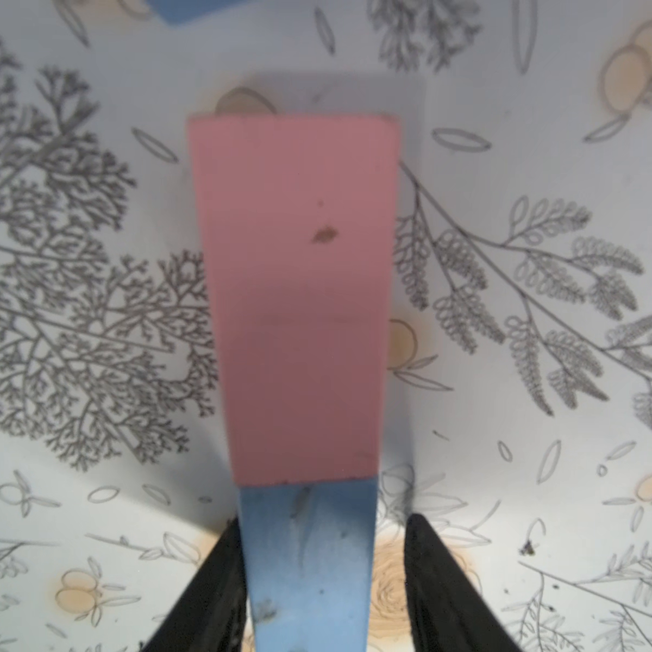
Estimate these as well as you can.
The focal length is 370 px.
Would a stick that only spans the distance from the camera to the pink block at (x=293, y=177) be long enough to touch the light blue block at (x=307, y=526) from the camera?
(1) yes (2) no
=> 2
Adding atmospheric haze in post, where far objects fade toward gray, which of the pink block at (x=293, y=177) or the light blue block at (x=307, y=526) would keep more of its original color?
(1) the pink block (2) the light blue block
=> 1
